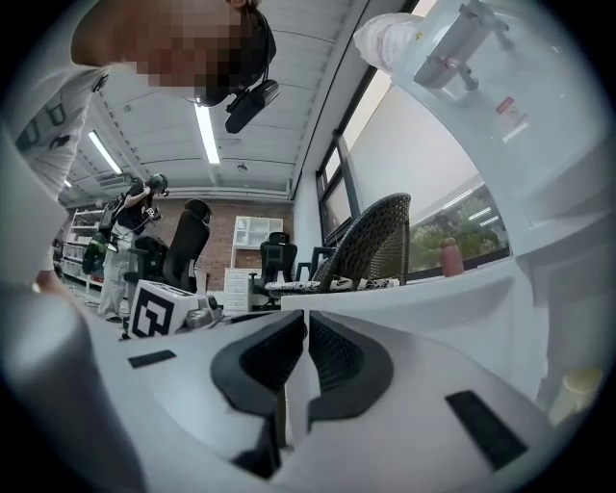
Operator: Say whether the spot at (281, 252) sits closer to the lens than the spot at (211, 239) does. Answer yes or no.
Robot: Yes.
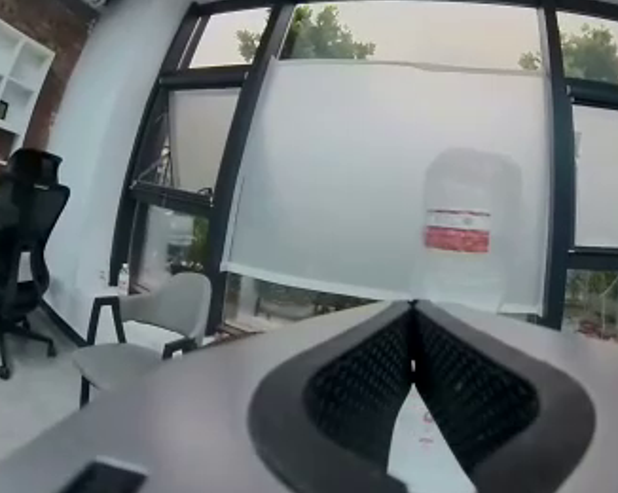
Operator: Say whether the spot at (338, 90) sits closer to the lens than the spot at (213, 287) does. Answer yes or no.
Robot: Yes.
